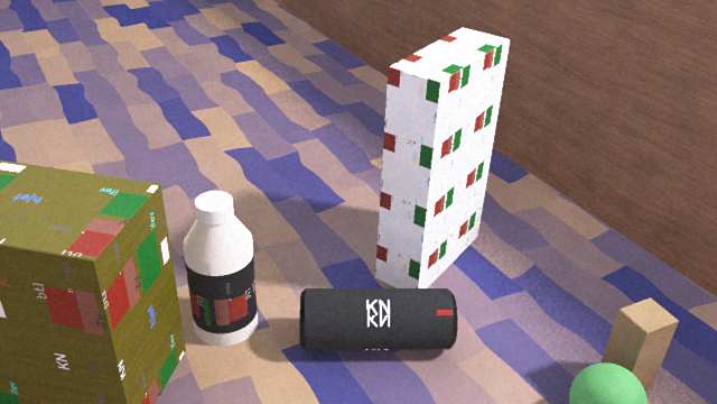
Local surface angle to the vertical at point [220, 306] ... 0°
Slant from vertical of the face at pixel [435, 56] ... 90°
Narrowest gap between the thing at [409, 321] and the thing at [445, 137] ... 3.0 cm
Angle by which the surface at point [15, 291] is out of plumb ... 0°
